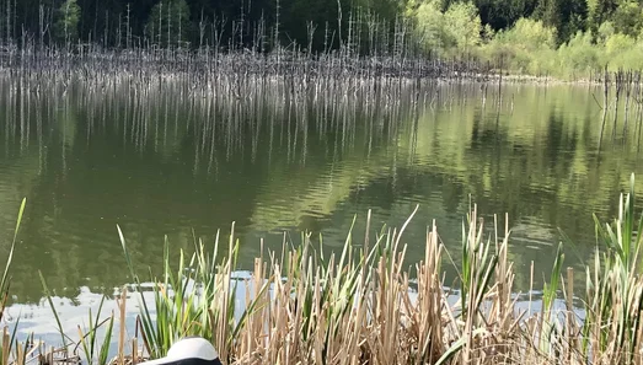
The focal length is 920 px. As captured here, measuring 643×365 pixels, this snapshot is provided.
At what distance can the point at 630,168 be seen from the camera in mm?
20538

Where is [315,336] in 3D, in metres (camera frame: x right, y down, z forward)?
(-0.04, 0.79, 4.78)

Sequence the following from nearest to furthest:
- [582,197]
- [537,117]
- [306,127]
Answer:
[582,197] < [306,127] < [537,117]

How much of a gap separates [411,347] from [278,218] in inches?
318

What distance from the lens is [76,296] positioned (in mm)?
8302

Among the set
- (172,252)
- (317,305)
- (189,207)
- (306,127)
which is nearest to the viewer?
(317,305)

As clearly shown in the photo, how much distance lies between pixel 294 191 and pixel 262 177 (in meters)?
1.26

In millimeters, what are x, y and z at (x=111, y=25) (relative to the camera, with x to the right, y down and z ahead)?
(-13583, -10243, 58801)

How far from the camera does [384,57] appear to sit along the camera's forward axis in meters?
49.2

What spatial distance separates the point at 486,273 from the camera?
206 inches

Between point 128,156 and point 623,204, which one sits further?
point 128,156

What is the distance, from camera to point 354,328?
4750 mm

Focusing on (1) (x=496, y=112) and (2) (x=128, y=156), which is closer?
(2) (x=128, y=156)

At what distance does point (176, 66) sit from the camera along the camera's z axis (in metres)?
40.7

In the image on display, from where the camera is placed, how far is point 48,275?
8954mm

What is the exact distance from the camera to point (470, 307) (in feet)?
16.3

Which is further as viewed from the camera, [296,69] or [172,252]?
[296,69]

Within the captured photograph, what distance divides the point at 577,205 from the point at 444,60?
47.4 metres

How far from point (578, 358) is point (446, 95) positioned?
135ft

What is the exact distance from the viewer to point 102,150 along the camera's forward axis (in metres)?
18.1

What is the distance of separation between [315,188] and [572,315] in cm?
1082

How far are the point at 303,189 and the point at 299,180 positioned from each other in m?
0.98

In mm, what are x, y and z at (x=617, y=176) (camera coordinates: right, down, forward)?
(5730, -104, 19503)
